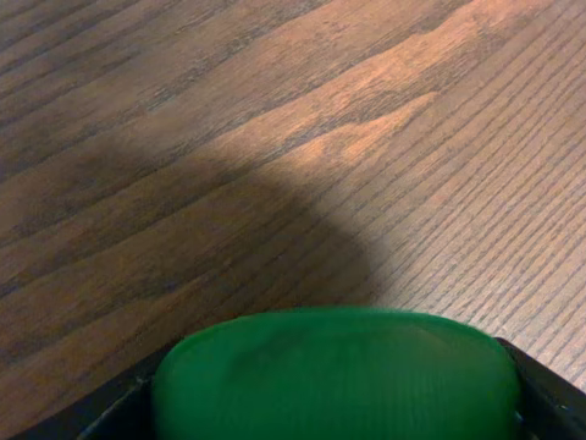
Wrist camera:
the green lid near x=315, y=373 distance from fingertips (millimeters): 27
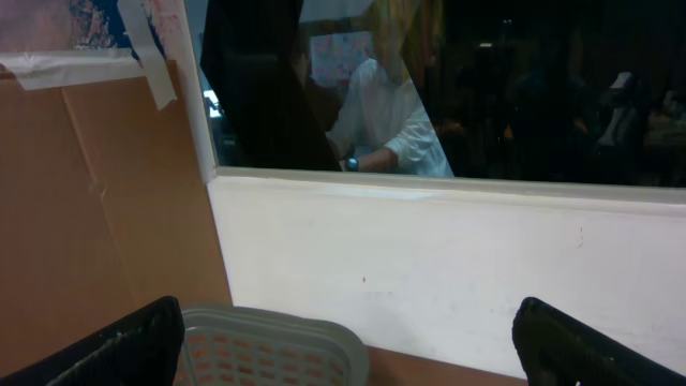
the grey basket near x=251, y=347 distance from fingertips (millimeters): 421
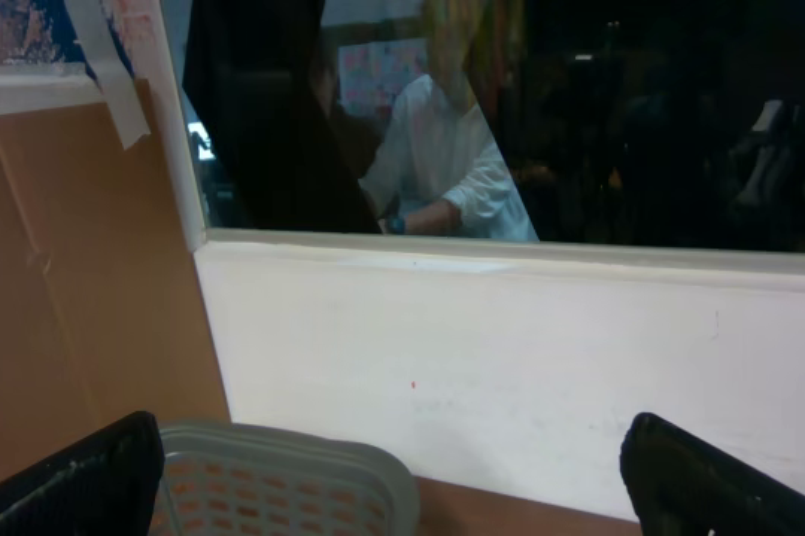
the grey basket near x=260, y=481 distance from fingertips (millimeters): 415
